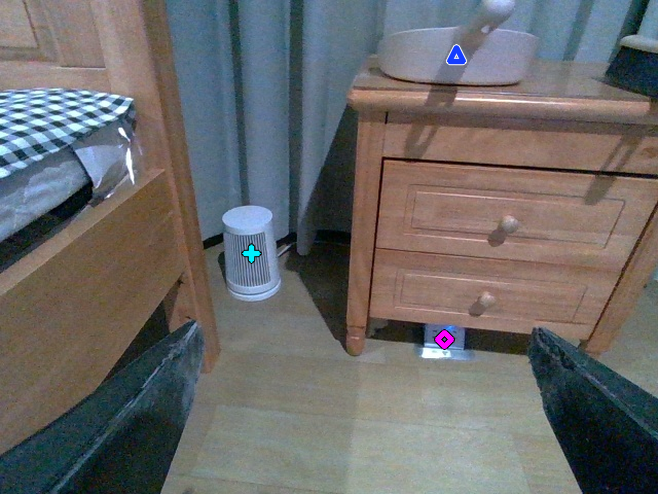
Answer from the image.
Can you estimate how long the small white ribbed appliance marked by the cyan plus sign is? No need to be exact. ~221 mm.
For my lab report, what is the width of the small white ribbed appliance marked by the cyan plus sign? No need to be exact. ~117 mm.
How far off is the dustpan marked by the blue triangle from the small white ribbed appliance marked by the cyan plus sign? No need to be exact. ~578 mm.
